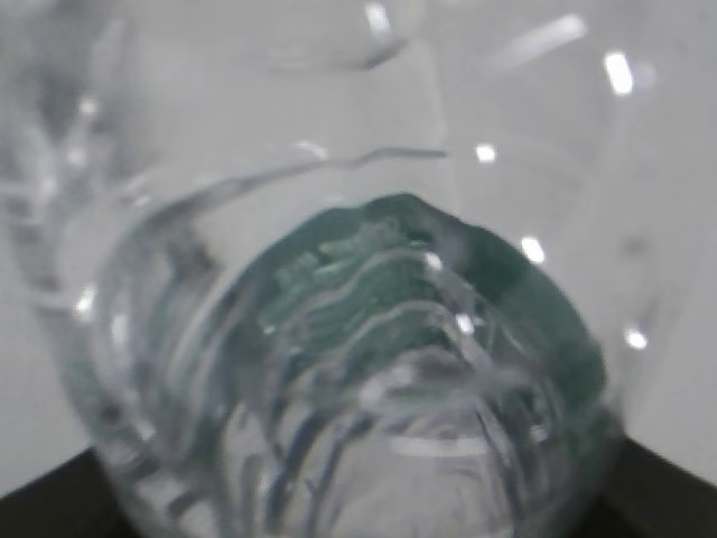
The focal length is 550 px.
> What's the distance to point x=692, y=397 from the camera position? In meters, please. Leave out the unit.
0.274
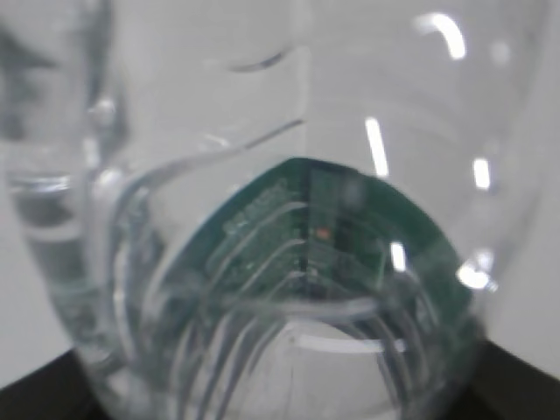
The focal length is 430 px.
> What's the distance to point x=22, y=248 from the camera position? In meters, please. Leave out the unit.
0.305
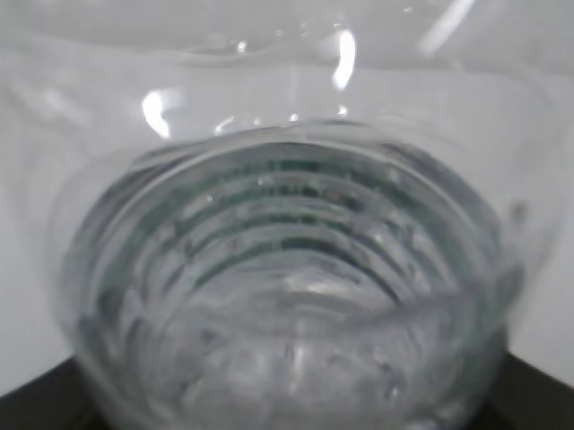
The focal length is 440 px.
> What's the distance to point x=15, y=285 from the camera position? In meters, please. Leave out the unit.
0.164
